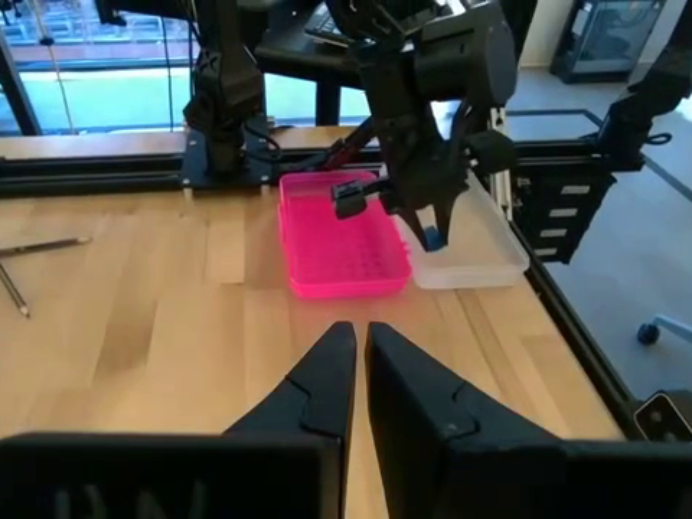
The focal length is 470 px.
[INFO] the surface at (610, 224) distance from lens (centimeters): 213.8
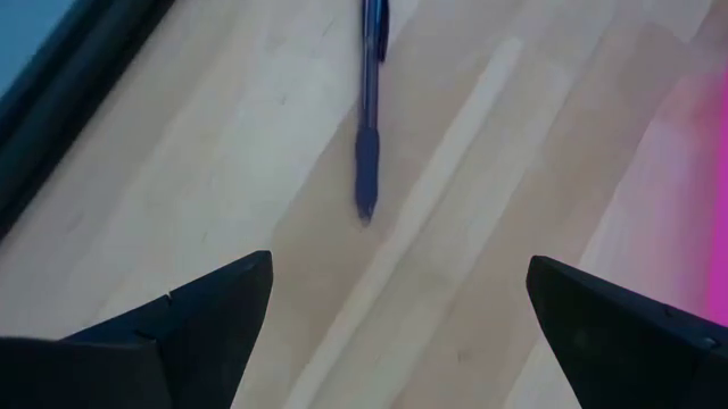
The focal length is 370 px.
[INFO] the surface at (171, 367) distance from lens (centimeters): 6.2
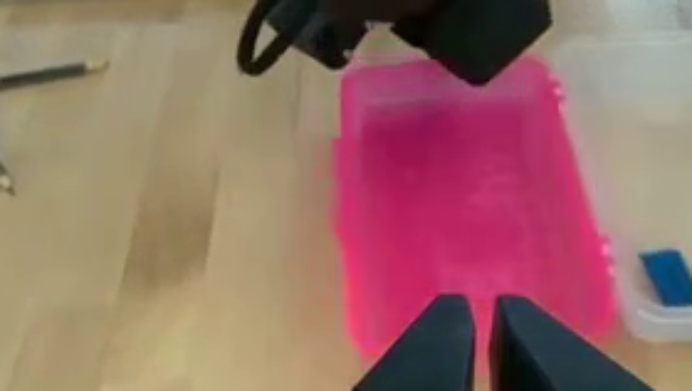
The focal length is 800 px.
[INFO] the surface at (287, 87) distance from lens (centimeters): 56.5
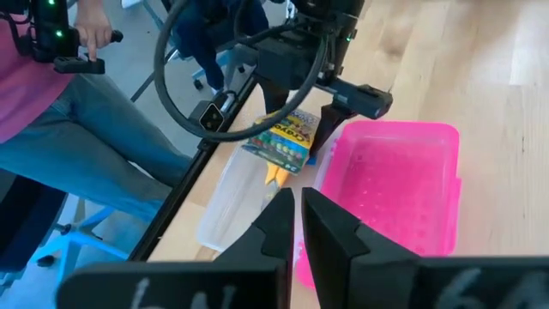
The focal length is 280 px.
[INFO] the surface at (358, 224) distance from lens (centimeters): 7.3
